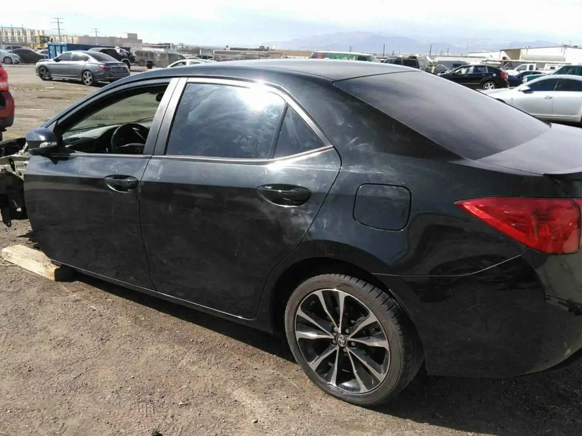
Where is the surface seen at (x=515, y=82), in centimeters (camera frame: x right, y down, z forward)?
(1273, -769, 3171)

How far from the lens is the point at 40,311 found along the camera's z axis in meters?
4.00

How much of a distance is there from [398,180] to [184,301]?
167 centimetres

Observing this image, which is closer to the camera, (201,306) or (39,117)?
(201,306)

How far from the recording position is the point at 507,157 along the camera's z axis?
8.68 feet

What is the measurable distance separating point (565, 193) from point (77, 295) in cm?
347

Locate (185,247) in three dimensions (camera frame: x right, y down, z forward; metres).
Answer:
(-0.65, 0.18, 3.36)

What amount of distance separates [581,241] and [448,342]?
73cm

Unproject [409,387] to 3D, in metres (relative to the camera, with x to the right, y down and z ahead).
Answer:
(0.67, 0.96, 3.13)

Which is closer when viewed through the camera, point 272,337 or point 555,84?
point 272,337

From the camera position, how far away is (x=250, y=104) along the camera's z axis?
3197 mm

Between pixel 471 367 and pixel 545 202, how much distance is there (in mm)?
832

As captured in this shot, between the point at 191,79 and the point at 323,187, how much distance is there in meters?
1.29

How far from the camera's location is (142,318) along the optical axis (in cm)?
390

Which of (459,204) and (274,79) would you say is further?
(274,79)

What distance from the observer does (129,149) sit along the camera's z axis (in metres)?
4.01

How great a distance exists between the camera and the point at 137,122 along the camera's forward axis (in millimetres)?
4719

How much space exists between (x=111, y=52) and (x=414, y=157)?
132 feet

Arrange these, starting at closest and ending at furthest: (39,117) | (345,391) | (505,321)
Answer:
(505,321), (345,391), (39,117)

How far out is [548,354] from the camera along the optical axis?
243 centimetres

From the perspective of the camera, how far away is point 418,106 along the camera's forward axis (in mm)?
2987

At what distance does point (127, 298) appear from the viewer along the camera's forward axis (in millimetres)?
4221

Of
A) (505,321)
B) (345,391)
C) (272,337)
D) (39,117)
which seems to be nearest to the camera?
(505,321)
